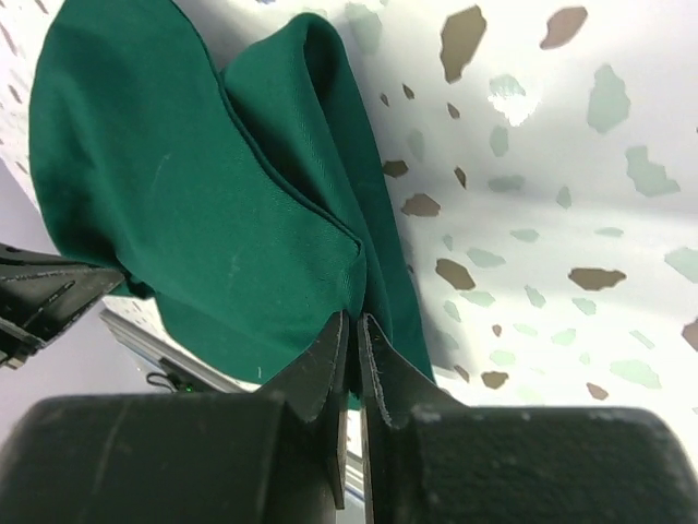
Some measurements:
Depth check: which is nearer the camera, the spot at pixel (89, 173) or the cloth at (196, 186)?
A. the cloth at (196, 186) B. the spot at pixel (89, 173)
Answer: A. the cloth at (196, 186)
Say how far the cloth at (196, 186) is from the spot at pixel (56, 365).
A. 749 millimeters B. 497 millimeters
Answer: A. 749 millimeters
Out of the spot at pixel (470, 145) and the spot at pixel (243, 370), which is closer in?
A. the spot at pixel (243, 370) B. the spot at pixel (470, 145)
Answer: B. the spot at pixel (470, 145)
Where along the depth axis is the spot at pixel (44, 195), counting from the camera?
A. 157 millimeters B. 270 millimeters
Answer: B. 270 millimeters
Determine the distance from the spot at pixel (89, 173) to the spot at pixel (243, 370).
A. 331 millimeters B. 723 millimeters C. 151 millimeters D. 1580 millimeters
Answer: C. 151 millimeters
